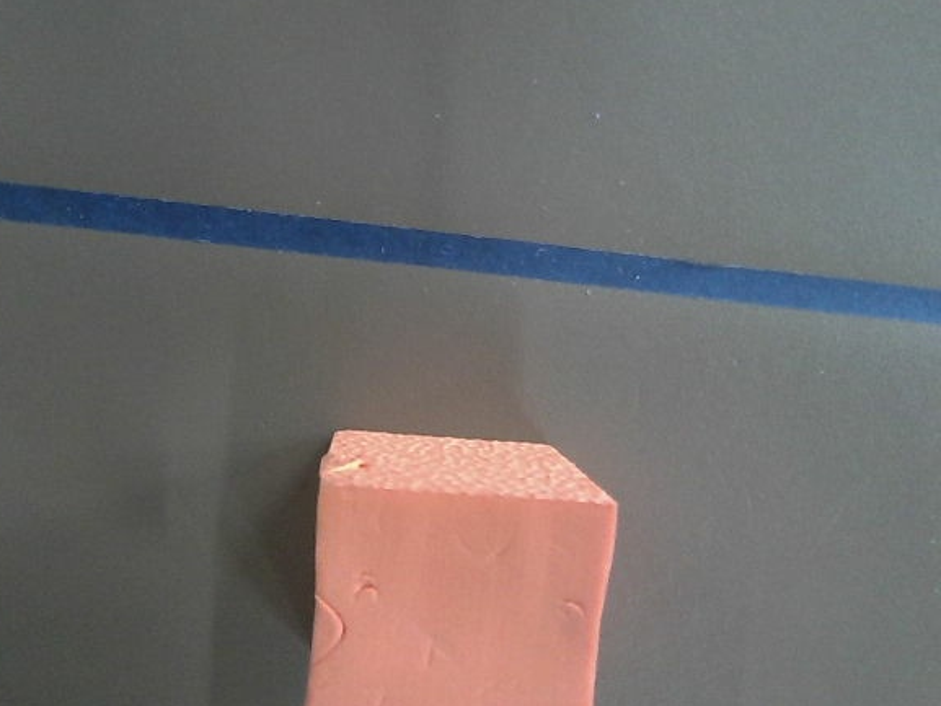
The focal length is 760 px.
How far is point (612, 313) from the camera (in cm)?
20.9
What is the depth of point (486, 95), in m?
0.205
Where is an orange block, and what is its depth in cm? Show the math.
Position in the image: (463, 550)
Opposite edges: (316, 570), (606, 587)
Size in the image = √((606 - 316)² + (587 - 570)²) = 290 px
Real size ≈ 5.8 cm
Depth = focal length × real size / size in the image = 760 × 5.8 / 290 = 15.2 cm
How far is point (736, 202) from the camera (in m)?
0.210
